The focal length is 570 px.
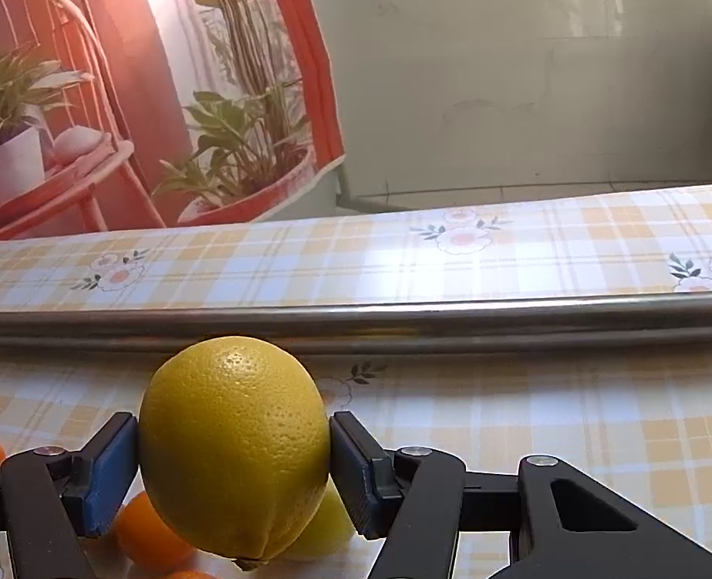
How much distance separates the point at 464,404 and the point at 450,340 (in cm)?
3.5

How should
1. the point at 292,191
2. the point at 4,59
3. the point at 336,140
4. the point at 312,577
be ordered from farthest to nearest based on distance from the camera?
the point at 336,140, the point at 292,191, the point at 4,59, the point at 312,577

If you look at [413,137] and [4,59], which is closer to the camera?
[4,59]

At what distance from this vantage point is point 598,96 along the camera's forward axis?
1.243 m

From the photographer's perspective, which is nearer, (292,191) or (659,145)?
(292,191)

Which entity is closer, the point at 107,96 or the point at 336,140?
the point at 107,96

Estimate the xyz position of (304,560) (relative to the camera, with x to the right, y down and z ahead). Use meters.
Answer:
(-0.017, 0.106, 0.210)

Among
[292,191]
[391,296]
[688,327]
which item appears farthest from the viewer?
[292,191]

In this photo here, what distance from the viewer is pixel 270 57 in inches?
40.30

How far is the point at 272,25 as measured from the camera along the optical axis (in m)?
1.006

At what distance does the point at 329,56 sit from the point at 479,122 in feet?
1.254

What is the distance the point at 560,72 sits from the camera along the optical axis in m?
1.225

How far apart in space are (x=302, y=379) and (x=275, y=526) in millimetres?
35

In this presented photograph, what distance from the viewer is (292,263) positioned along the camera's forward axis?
0.410m

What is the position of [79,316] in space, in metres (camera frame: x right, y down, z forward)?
(-0.180, 0.018, 0.347)

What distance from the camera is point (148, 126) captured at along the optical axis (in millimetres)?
866

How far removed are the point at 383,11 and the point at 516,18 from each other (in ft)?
0.995

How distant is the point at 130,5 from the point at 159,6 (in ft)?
0.178

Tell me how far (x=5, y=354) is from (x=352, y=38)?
42.77 inches

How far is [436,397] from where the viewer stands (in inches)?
11.26

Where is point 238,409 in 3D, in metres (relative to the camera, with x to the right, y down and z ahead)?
(-0.025, 0.026, 0.119)

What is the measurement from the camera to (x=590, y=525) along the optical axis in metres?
0.078

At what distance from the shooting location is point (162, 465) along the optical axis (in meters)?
0.119
